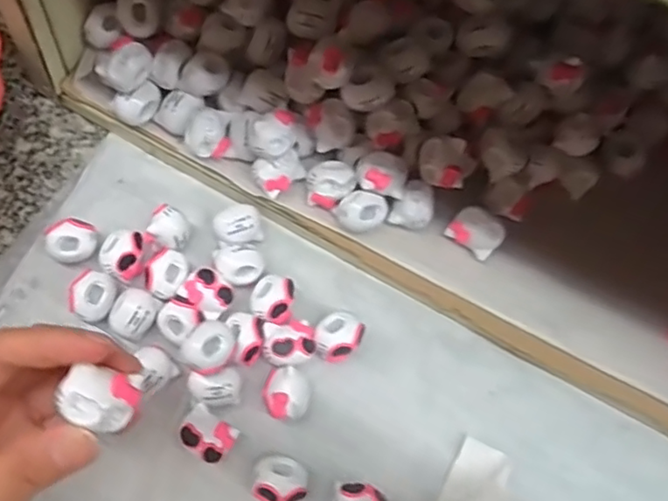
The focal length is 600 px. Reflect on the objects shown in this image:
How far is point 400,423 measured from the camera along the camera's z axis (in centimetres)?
30.5

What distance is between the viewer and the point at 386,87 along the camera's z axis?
11.83 inches

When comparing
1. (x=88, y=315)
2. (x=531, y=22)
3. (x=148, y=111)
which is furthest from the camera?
(x=531, y=22)

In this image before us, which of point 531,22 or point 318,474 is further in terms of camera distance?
point 531,22

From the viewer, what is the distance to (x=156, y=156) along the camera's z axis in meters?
0.327

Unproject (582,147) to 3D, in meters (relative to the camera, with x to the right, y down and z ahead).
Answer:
(0.123, -0.052, 0.328)

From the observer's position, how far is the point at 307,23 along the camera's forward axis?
30.3 centimetres

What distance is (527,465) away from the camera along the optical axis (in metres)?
0.310

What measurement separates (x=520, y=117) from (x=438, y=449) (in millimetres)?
173

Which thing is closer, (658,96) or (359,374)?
(359,374)

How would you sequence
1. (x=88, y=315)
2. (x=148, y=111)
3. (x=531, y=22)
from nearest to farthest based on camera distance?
(x=88, y=315)
(x=148, y=111)
(x=531, y=22)

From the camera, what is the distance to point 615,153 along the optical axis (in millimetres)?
358

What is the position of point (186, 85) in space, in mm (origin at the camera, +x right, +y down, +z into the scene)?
(-76, -85, 300)

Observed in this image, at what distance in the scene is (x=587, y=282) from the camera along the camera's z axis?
0.351 metres

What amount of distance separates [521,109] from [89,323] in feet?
0.805

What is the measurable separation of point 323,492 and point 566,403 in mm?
134

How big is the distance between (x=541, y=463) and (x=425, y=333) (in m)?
0.082

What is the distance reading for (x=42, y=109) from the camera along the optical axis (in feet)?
1.077

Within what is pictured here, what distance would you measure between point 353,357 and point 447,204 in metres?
0.096

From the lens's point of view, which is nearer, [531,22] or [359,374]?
[359,374]

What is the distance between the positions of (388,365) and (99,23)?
9.11 inches

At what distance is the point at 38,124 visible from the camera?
32.5 cm

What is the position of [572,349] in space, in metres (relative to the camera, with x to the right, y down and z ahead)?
(0.116, 0.049, 0.322)
